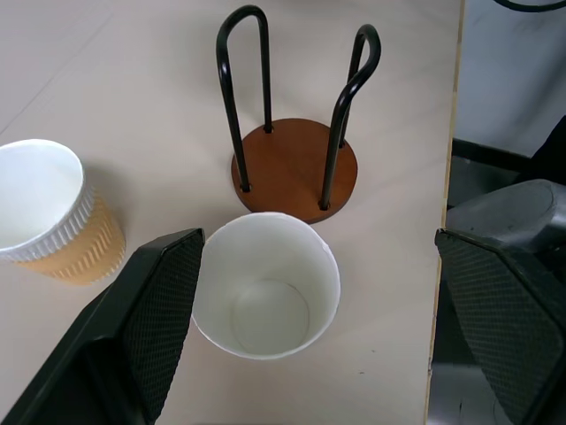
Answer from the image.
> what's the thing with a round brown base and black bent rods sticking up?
it looks like a small holder or rack, maybe for cups or napkins.
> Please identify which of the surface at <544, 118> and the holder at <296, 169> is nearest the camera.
The holder at <296, 169>.
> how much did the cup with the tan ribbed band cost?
can't tell from the photo
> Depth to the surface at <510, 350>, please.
71 mm.
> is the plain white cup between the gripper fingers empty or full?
it looks empty
